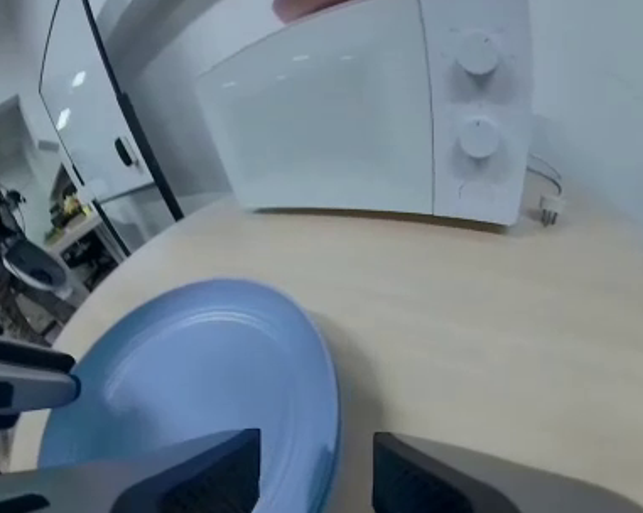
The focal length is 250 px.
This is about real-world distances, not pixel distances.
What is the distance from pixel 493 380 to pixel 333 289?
164 mm

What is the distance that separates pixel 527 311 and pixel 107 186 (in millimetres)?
1663

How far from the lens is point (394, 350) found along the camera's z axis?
0.180 m

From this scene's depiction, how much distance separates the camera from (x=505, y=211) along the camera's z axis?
0.809 feet

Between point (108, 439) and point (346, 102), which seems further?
point (346, 102)

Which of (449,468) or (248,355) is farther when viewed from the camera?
(248,355)

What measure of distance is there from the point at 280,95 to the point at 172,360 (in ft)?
1.075

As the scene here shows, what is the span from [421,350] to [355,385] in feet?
0.187

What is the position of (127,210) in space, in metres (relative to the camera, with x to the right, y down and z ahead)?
(-1.740, -0.488, 1.998)

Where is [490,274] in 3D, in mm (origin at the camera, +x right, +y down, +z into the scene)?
(166, 12, 226)

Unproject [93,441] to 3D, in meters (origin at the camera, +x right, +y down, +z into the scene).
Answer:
(-0.169, 0.126, 0.114)

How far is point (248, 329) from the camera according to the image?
15.9 centimetres

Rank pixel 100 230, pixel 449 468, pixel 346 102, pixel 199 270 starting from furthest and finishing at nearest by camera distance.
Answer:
pixel 100 230, pixel 199 270, pixel 346 102, pixel 449 468

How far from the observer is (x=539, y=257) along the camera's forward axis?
0.230m

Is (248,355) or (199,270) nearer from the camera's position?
(248,355)

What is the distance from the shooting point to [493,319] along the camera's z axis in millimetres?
181

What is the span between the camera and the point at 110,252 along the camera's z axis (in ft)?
7.800

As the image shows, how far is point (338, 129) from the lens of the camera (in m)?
0.302

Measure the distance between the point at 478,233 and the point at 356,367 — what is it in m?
0.226

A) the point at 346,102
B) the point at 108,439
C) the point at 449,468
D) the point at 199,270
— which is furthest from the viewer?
the point at 199,270

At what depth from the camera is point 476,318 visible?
187 mm

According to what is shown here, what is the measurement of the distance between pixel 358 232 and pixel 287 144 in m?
0.157

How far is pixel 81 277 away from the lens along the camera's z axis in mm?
2176
